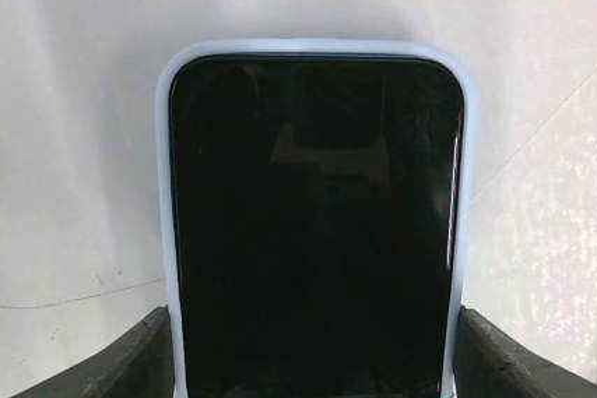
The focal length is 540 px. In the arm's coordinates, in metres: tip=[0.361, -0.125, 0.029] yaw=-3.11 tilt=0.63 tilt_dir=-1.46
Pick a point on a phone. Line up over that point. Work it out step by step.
Phone: at (316, 155)
Going straight down, the gripper lands at: (317, 313)
Error right in the picture ≈ 0.000 m
Error up in the picture ≈ 0.043 m
Picture right, in the arm's axes = (cos(yaw), sin(yaw)) = (cos(-3.11), sin(-3.11)) = (-1.000, -0.032)
Picture up, in the arm's axes = (-sin(yaw), cos(yaw)) = (0.032, -1.000)
Move = error right * picture right + error up * picture up = 0.000 * (-1.000, -0.032) + 0.043 * (0.032, -1.000) = (0.001, -0.043) m
New position = tip + move = (0.361, -0.125) + (0.001, -0.043) = (0.362, -0.168) m
Length of the move = sqrt(0.001^2 + (-0.043)^2) = 0.043 m
Lined up before the move (within 0.02 m)? 0.043 >= 0.02, so no
